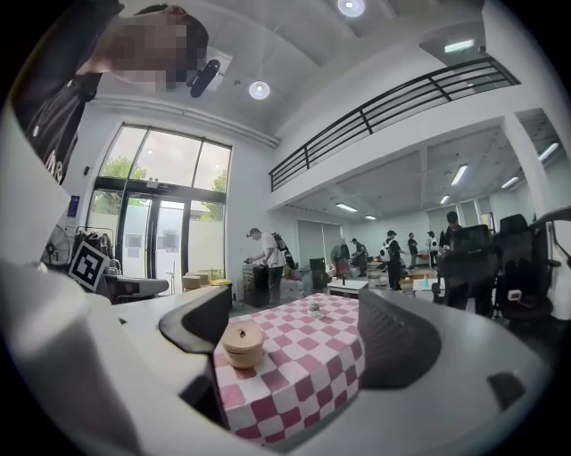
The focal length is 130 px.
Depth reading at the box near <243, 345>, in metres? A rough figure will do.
0.3 metres.
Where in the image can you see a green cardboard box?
I don't see a green cardboard box.
